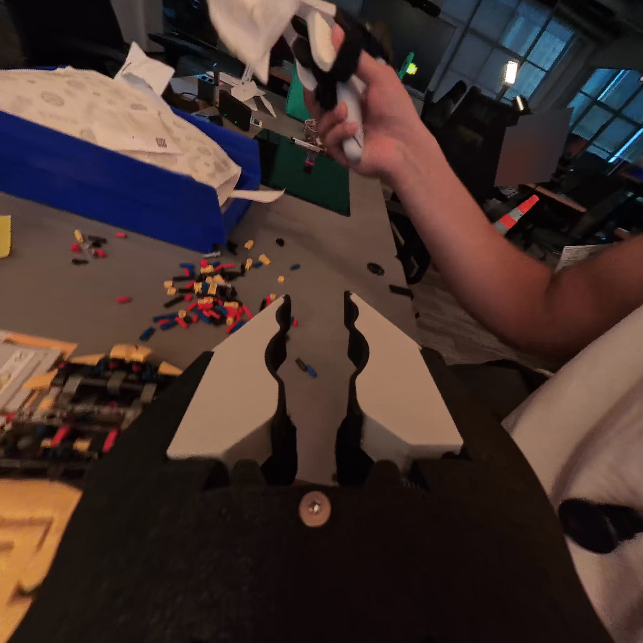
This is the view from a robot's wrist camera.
- does the spot at 570,171 exceed 200 cm in distance from the camera
- yep
- how far away is the part-built model at 87,396 from the camera in this shot
- about 20.3 cm
- What depth would a depth sensor at the camera report for the spot at 584,430?
- about 23.2 cm
- What's the distance between the part-built model at 87,396 and the spot at 232,289?
- about 17.8 cm
